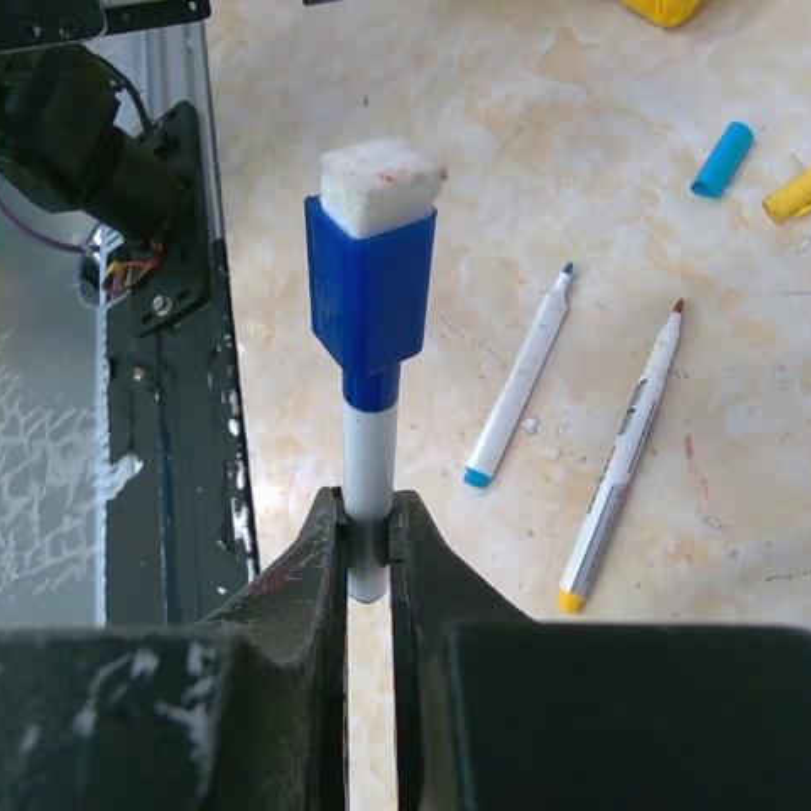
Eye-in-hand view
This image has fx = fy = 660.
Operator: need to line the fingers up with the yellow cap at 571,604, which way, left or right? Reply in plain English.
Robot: In this image, the yellow cap at 571,604 sits on the gripper's right.
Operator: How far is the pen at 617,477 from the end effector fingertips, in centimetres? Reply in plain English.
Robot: Distance from the claw tips to the pen at 617,477 is estimated at 14 cm.
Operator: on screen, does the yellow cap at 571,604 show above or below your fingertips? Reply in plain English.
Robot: In the camera image, the yellow cap at 571,604 is below the fingertips.
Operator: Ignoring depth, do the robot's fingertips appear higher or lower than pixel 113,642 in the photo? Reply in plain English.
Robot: In the photo, the robot's fingertips appear higher than pixel 113,642.
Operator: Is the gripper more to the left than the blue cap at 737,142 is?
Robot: yes
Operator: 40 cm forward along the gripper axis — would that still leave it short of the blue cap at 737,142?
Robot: no
